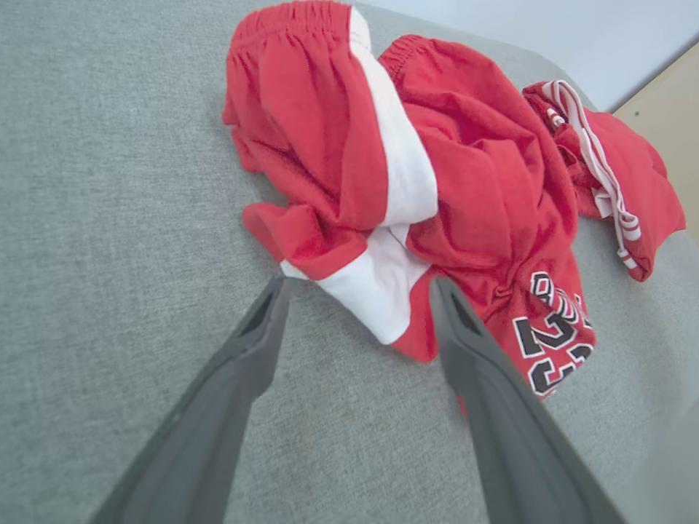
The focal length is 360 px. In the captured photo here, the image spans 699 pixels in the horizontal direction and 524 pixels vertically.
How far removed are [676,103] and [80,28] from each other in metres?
1.44

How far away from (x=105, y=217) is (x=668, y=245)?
1.649 ft

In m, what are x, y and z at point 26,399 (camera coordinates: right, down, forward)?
(-0.098, 0.042, 0.105)

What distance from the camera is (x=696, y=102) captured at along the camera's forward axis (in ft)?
3.14

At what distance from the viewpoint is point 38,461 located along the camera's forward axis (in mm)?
101

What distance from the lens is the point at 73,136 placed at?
14.5 centimetres

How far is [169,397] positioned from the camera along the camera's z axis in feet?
0.40

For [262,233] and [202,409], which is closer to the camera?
[202,409]

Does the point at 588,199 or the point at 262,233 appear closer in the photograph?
the point at 262,233

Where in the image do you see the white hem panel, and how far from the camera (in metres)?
(374,291), 0.134 metres

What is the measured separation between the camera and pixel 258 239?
156 mm

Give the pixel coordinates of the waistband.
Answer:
[297, 18]

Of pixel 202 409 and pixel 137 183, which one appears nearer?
pixel 202 409

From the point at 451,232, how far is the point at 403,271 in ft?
0.09

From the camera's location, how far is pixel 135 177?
14.7cm

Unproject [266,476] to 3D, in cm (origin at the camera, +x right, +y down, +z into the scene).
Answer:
(-2.9, 7.6, 12.6)

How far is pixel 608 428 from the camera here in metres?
0.21

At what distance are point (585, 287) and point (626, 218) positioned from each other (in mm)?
75

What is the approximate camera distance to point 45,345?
11.2 cm
